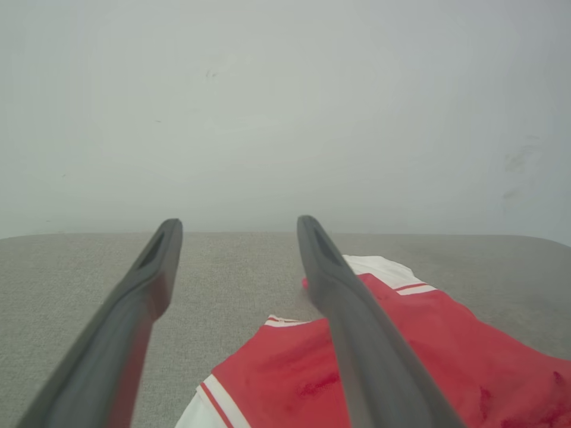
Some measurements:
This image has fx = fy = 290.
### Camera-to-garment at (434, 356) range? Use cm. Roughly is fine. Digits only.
27

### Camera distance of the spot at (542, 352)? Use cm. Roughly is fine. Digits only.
32

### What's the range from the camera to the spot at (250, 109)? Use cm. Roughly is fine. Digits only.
58

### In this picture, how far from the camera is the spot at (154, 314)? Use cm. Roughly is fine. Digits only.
8

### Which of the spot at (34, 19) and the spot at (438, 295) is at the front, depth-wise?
spot at (438, 295)

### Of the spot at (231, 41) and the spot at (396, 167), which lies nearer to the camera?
spot at (231, 41)

